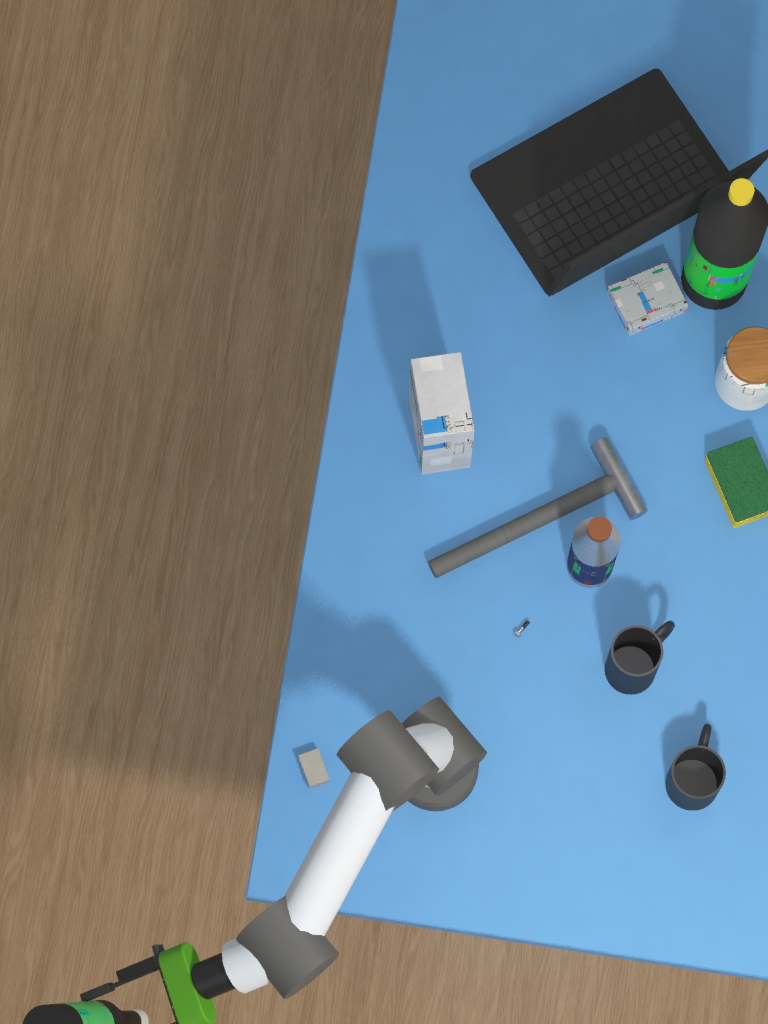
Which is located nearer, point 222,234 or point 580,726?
point 580,726

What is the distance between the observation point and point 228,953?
3506 millimetres

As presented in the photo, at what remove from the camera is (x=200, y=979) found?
352.1 centimetres

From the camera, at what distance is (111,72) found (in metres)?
4.77

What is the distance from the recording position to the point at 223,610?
4.53m

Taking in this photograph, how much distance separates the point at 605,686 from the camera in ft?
12.68

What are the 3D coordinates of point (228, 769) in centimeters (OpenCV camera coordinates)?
(-22.9, 37.9, 446.3)

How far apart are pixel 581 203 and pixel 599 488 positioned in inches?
15.74

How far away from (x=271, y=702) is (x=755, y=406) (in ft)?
3.10

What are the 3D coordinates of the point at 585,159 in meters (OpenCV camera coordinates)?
(0.270, -0.471, 4.052)

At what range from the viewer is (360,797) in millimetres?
3492

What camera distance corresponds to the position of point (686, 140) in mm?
4059

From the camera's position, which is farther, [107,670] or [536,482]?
[107,670]

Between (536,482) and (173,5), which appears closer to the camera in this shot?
(536,482)

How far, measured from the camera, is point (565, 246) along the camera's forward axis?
4018mm

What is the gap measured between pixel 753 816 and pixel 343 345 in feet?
2.67

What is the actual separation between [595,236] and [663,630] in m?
0.57
